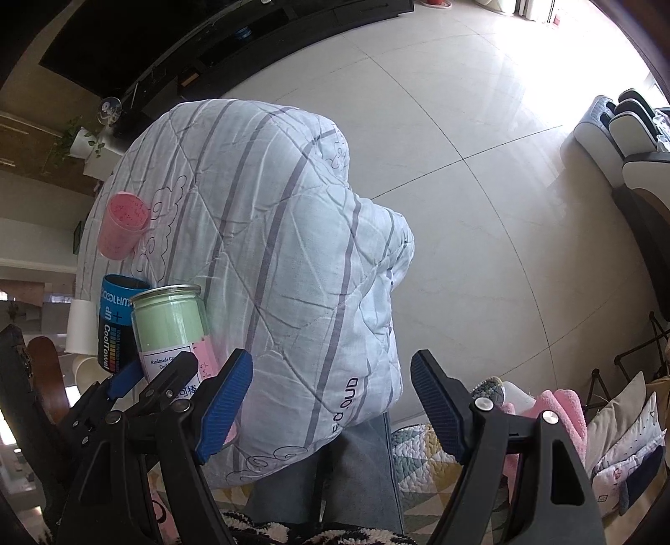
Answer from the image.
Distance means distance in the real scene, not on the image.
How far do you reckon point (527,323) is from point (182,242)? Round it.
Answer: They're about 102 centimeters apart.
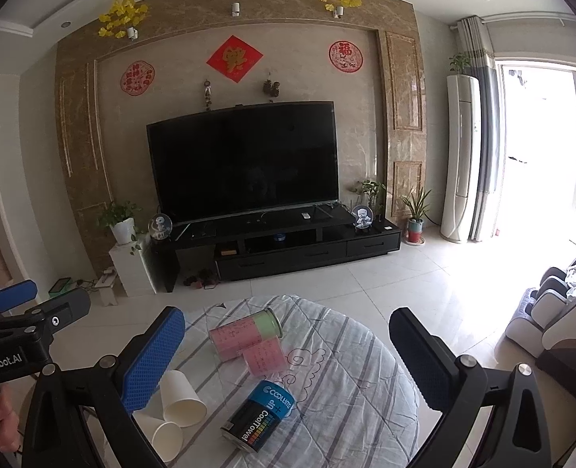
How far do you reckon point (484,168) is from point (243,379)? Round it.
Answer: They're about 273 centimeters apart.
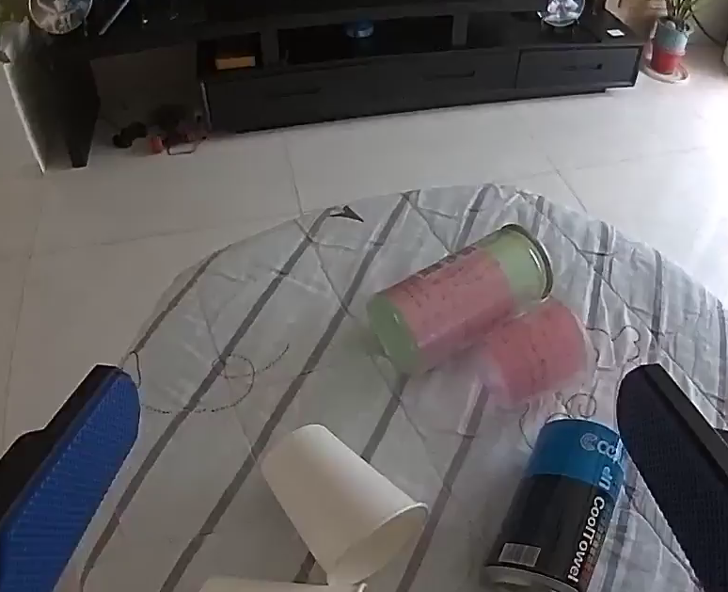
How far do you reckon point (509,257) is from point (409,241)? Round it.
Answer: They're about 12 centimeters apart.
